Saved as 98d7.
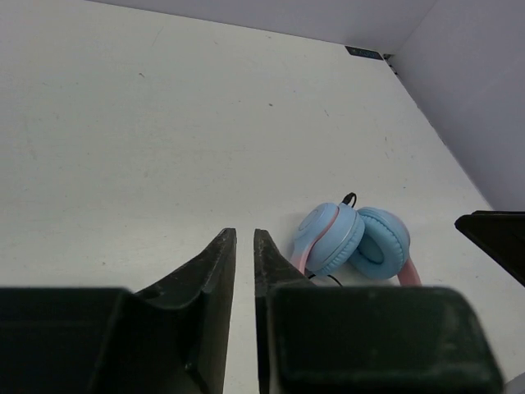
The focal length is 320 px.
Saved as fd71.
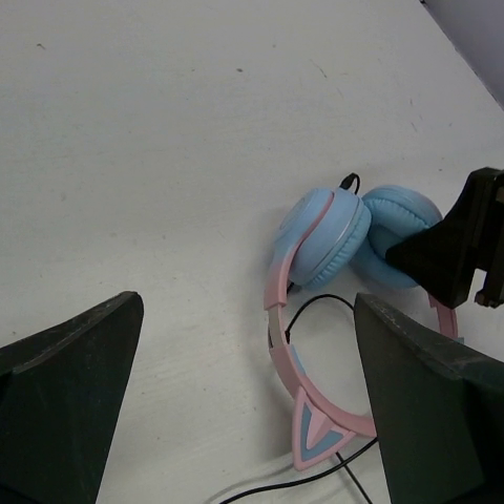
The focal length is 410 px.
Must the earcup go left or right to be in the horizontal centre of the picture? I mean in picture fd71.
Left
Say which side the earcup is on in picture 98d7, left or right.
Right
